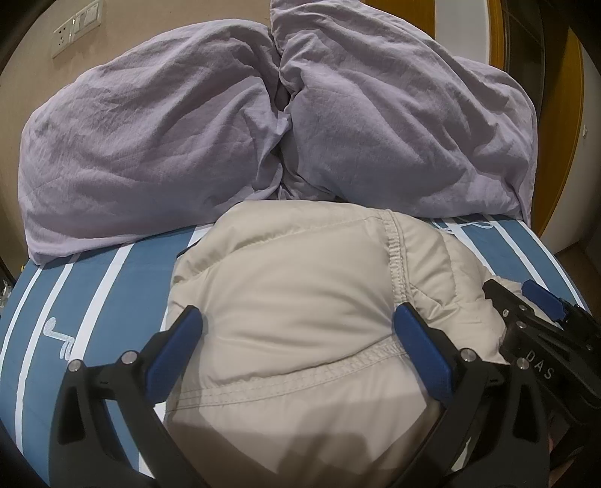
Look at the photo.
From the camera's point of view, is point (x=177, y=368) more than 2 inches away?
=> Yes.
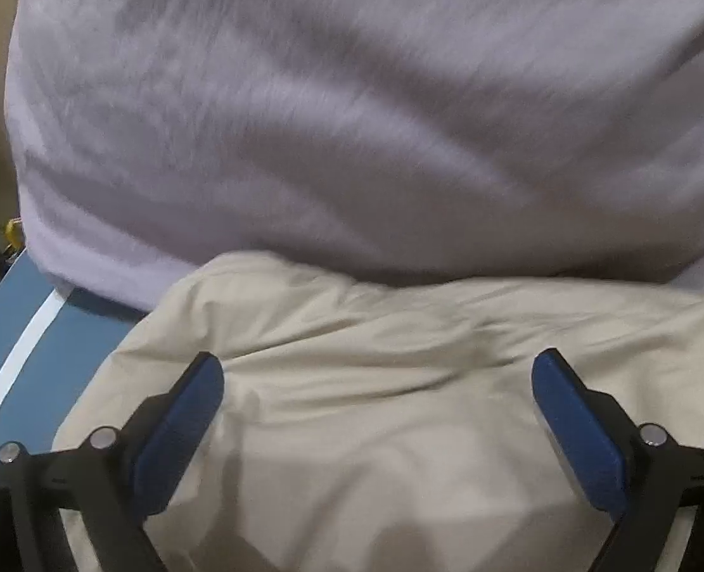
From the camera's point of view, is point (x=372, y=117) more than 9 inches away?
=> No.
